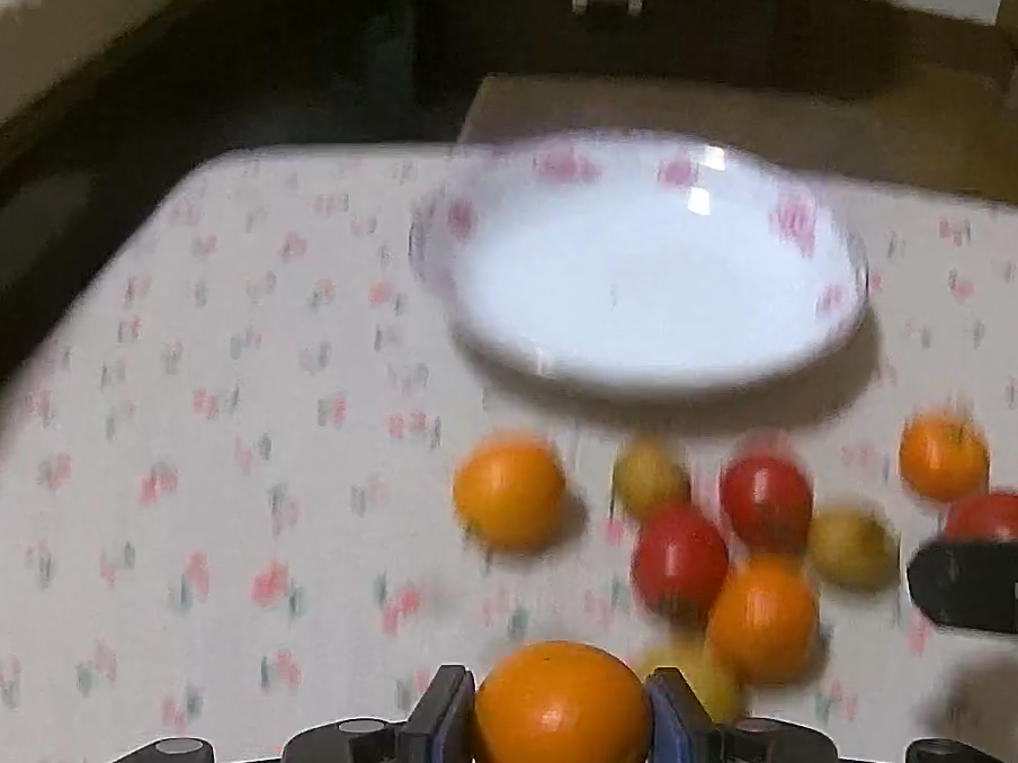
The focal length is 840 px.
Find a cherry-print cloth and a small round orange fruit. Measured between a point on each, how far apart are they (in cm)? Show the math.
Cherry-print cloth: pixel (195, 522), depth ≈ 26.0 cm
Small round orange fruit: pixel (508, 486), depth ≈ 24.4 cm
Difference across the image ≈ 10.7 cm
Depth difference = 26.0 - 24.4 = 1.6 cm
Distance = sqrt(difference across the image^2 + depth difference^2) = sqrt(10.7^2 + 1.6^2) = 10.8 cm
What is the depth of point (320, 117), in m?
0.771
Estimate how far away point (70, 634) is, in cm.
22.9
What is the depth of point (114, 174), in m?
0.409
